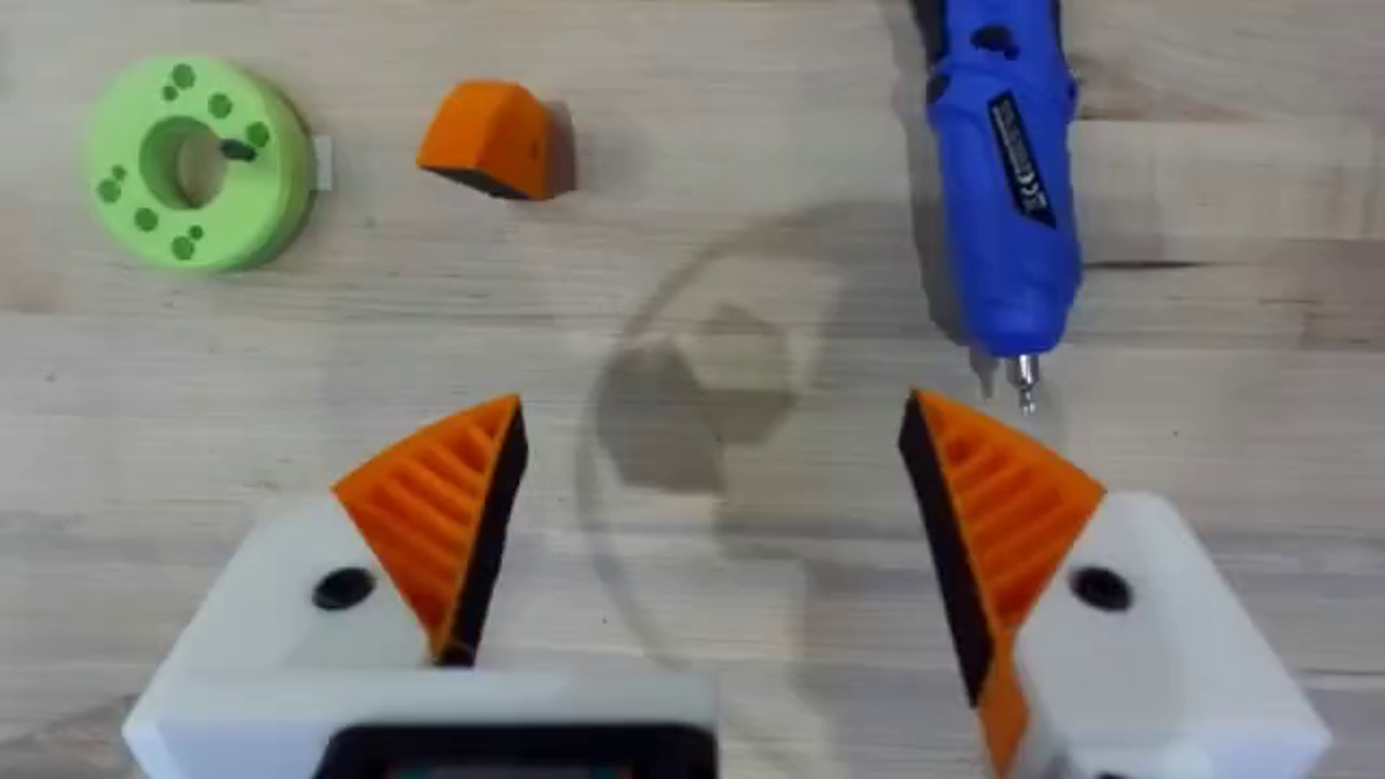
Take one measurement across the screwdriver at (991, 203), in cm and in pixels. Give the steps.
Real span ~ 4.5 cm
Endpoints: (944, 210), (1072, 193)
Span in the image = sqrt((1072 - 944)**2 + (210 - 193)**2) = 129 px
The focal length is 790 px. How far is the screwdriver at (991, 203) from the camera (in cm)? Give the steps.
Depth = focal length * real span / span in the image = 790 * 4.5 / 129 = 27.6 cm
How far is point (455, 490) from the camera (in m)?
0.178
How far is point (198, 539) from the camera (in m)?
0.363
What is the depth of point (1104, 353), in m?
0.332
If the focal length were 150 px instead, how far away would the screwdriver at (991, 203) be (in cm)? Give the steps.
Depth = focal length * real span / span in the image = 150 * 4.5 / 129 = 5.2 cm
